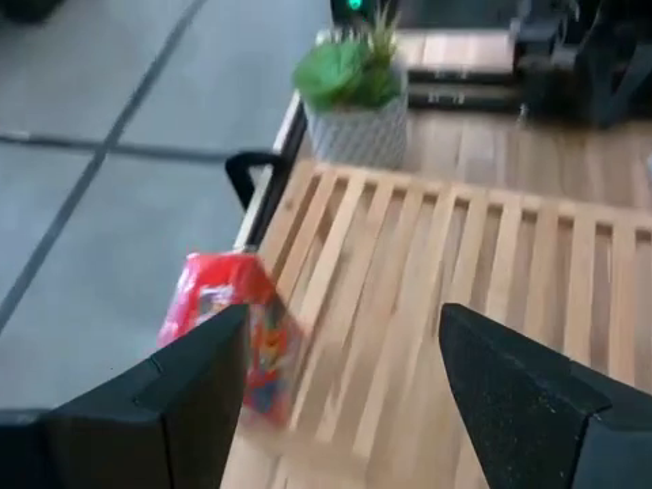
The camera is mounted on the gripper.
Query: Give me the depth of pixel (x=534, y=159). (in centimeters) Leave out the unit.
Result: 60.9
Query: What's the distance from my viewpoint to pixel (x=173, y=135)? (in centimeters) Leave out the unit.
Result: 186.1
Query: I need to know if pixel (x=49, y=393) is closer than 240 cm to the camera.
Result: Yes
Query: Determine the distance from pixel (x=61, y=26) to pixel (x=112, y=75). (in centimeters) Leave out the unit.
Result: 68.0
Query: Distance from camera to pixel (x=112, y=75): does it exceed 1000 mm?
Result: Yes
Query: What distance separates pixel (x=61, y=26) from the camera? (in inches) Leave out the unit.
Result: 96.6
